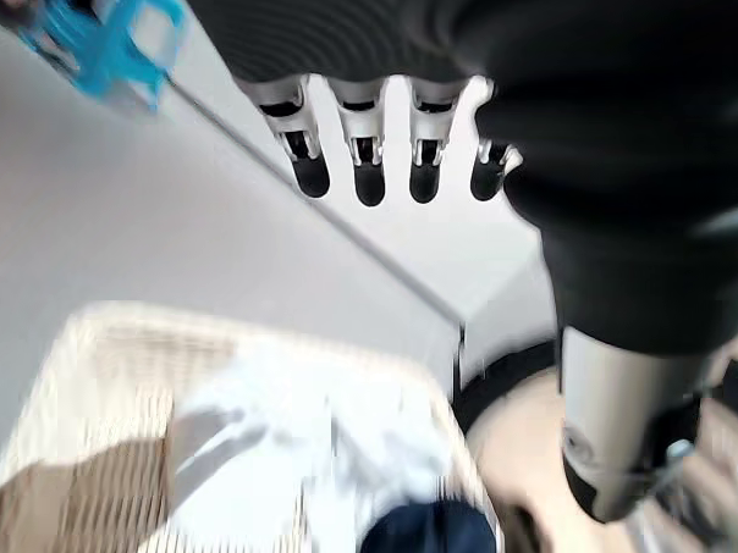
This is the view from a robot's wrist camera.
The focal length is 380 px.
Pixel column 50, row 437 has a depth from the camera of 20.8 cm.
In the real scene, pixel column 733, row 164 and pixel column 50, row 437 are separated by 29.0 cm, point to point.
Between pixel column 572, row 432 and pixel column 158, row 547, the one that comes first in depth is pixel column 572, row 432.
